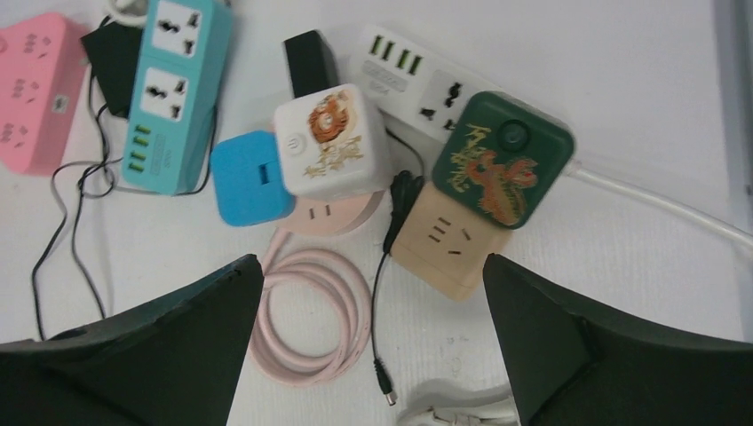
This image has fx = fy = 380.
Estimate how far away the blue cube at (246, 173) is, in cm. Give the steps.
Actual size ≈ 6.5 cm
Endpoints: (235, 136), (262, 222)
Apparent size = √((262 − 235)² + (222 − 136)²) = 90 px
Distance = focal length × actual size ÷ apparent size = 380 × 6.5 ÷ 90 = 27.4 cm
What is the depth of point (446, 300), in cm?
28.6
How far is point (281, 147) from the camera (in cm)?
22.3
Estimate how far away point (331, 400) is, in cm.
30.4
